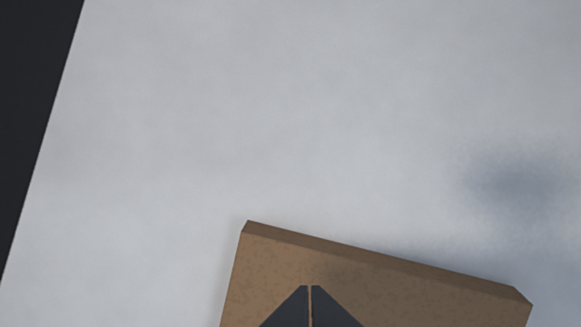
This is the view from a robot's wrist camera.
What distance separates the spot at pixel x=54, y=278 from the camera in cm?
27.0 cm
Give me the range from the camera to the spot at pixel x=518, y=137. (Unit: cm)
23.6 cm
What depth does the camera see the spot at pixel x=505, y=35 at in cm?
22.8 cm
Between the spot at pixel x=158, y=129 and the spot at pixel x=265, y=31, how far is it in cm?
8.8 cm
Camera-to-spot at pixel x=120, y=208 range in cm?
25.9 cm
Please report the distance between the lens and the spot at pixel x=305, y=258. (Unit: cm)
23.0 cm
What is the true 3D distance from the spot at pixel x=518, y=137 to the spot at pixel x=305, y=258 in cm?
14.2 cm
